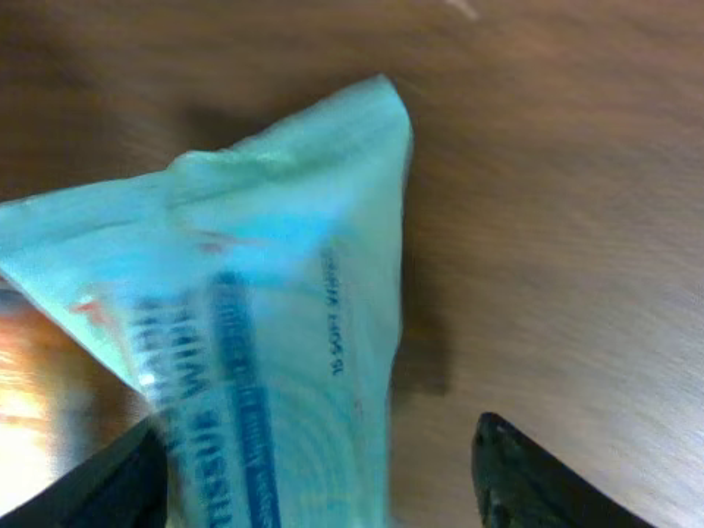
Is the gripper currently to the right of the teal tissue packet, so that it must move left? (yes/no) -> yes
